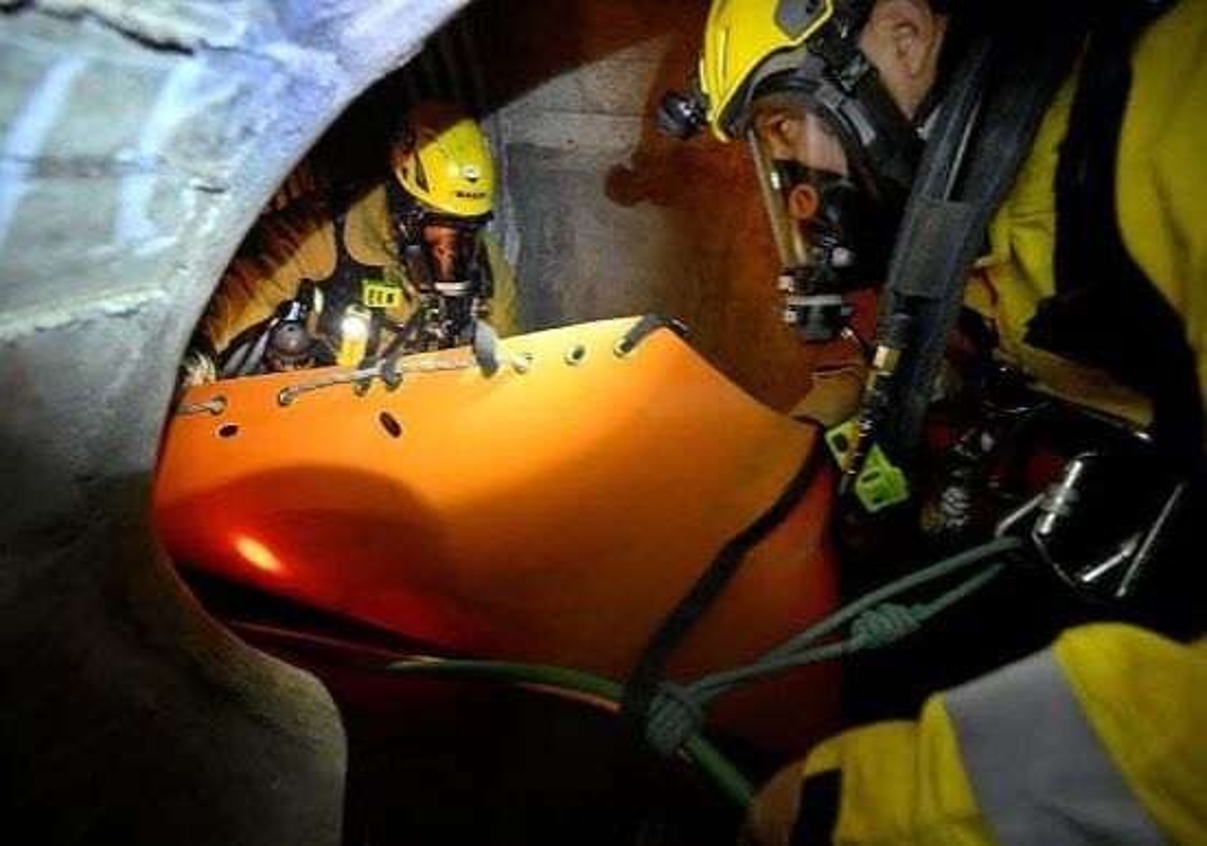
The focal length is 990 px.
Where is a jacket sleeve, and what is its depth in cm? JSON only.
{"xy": [270, 270], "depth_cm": 174.1}
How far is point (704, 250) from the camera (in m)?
1.882
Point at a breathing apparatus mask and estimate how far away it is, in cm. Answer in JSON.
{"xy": [818, 224], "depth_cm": 101.1}
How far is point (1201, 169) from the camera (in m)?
0.612
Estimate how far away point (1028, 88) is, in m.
0.782
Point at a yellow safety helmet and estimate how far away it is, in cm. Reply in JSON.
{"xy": [445, 161], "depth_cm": 176.5}
